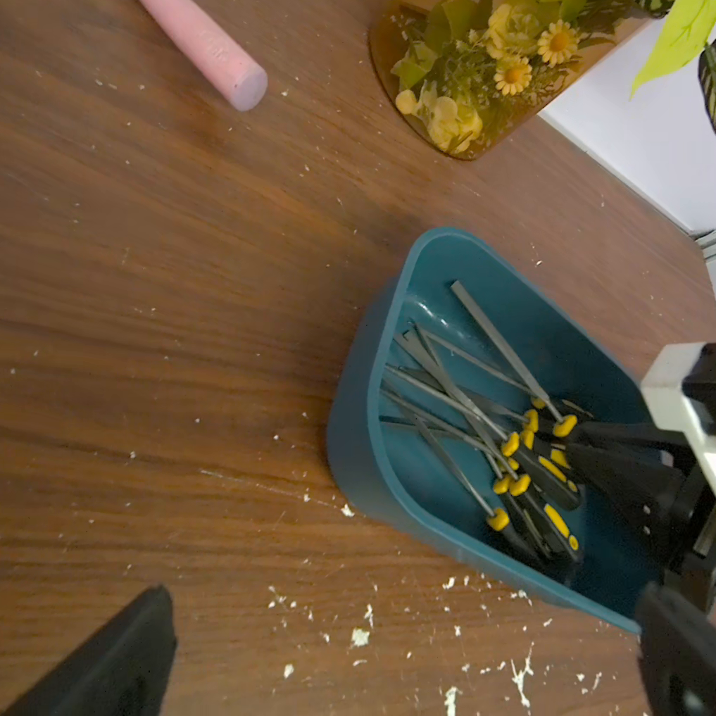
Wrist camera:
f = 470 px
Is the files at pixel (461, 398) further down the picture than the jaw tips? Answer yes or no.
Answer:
No
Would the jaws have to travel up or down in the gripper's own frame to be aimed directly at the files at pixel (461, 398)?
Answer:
Down
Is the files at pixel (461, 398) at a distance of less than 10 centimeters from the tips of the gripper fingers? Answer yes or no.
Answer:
No
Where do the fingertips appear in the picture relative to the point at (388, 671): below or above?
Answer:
Above
